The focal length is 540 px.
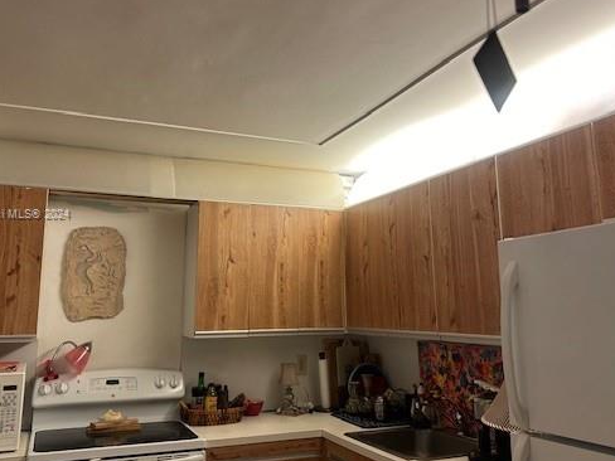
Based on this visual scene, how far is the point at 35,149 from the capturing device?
2.86m

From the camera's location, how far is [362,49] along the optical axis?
1.88 metres

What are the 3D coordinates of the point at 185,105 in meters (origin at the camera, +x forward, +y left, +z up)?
(2.36, 0.54, 0.56)

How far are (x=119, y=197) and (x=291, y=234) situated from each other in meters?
1.03

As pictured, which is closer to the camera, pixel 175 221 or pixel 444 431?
pixel 444 431

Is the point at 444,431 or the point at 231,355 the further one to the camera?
the point at 231,355

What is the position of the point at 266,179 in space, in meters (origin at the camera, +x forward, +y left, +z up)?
(3.40, 0.26, 0.32)

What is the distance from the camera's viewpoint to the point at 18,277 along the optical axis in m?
2.64

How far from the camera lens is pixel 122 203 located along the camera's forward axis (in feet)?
10.5

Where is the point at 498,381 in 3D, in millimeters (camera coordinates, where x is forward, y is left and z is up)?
(2552, -892, -703)

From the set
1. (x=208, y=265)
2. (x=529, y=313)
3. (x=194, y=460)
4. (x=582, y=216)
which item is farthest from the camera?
(x=208, y=265)

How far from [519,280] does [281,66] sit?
112 cm

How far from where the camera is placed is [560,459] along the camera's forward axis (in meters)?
1.42

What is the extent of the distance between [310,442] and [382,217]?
1.26 metres

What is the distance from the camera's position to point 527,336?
1543mm

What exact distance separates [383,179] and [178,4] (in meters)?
2.01

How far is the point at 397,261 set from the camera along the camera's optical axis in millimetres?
2844

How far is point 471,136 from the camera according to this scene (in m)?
2.57

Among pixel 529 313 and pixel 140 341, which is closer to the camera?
pixel 529 313

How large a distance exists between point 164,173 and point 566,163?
214cm

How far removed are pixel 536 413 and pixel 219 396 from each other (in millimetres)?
2023

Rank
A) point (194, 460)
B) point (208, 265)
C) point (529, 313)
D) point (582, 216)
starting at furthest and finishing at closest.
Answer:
point (208, 265)
point (194, 460)
point (582, 216)
point (529, 313)

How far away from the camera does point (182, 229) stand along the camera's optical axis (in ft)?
11.1
